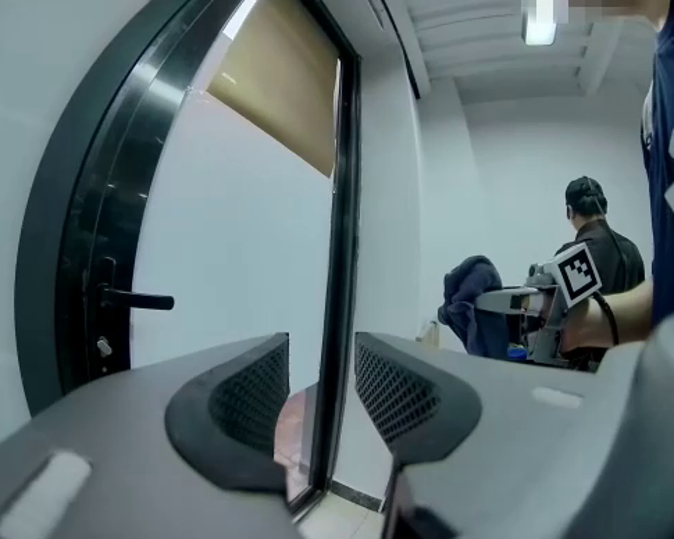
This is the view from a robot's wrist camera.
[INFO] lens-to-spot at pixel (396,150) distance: 0.930 m
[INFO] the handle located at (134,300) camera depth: 0.246 m
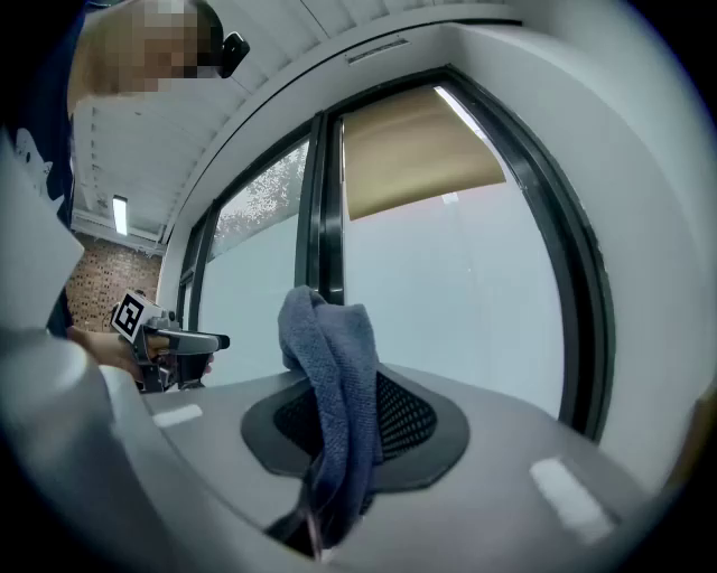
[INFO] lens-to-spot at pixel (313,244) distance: 0.637 m
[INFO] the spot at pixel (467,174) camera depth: 0.466 m
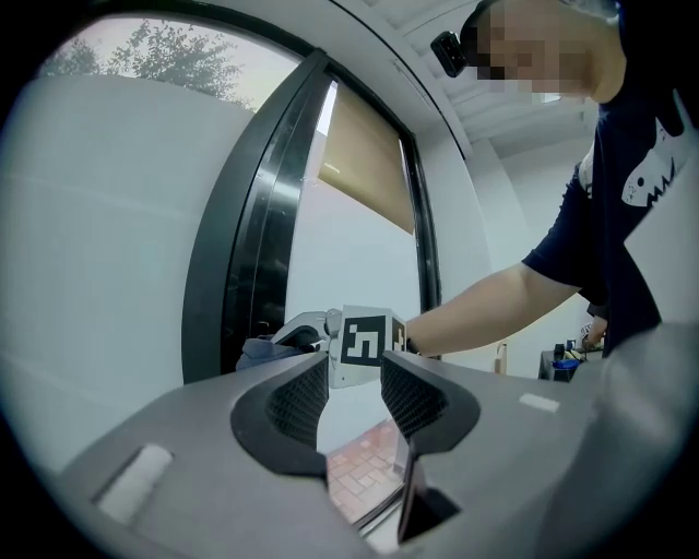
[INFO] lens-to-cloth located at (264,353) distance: 0.192 m
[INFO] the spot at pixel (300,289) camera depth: 0.379 m
